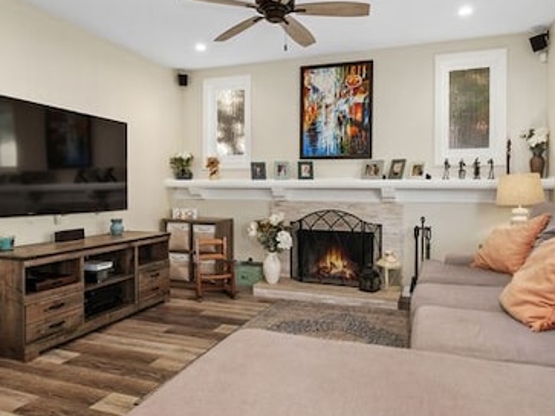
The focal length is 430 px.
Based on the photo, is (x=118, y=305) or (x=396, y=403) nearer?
(x=396, y=403)

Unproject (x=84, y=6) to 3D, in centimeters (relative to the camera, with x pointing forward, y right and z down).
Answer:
(346, -155, -162)

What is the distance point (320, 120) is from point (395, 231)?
4.70 feet

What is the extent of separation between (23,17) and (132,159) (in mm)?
1613

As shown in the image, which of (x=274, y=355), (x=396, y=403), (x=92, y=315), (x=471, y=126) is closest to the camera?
(x=396, y=403)

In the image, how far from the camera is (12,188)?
317 cm

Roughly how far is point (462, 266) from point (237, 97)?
312 centimetres

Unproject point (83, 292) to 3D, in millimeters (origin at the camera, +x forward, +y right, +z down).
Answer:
(3222, -1425, 619)

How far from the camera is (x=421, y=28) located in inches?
153

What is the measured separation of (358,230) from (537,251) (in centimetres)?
239

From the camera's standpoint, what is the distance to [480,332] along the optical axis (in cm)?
183

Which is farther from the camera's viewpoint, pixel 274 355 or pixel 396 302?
pixel 396 302

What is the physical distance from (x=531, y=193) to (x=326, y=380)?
111 inches

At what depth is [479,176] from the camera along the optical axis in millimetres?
4201

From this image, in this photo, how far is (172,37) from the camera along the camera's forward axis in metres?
4.11

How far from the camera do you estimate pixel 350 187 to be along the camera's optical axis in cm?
439

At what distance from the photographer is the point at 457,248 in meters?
4.29

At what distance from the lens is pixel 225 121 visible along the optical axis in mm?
5186

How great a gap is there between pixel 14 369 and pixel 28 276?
2.01ft

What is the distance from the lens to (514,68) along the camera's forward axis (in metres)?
4.06

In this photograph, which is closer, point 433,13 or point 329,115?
point 433,13

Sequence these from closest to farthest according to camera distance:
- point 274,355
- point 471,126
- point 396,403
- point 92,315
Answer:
point 396,403, point 274,355, point 92,315, point 471,126

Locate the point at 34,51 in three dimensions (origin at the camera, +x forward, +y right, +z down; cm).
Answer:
(347, -195, -126)
